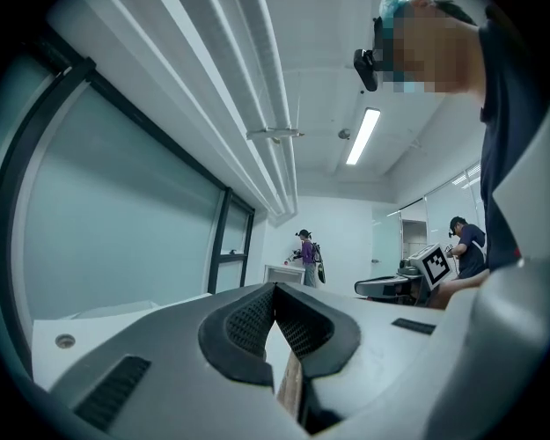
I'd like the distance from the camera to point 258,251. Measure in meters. About 2.35 meters
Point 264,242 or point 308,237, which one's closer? Point 264,242
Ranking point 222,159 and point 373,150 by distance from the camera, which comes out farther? Point 373,150
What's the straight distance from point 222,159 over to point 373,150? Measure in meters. About 3.32 meters
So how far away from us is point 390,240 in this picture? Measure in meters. About 2.74 meters
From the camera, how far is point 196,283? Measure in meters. About 1.25 meters
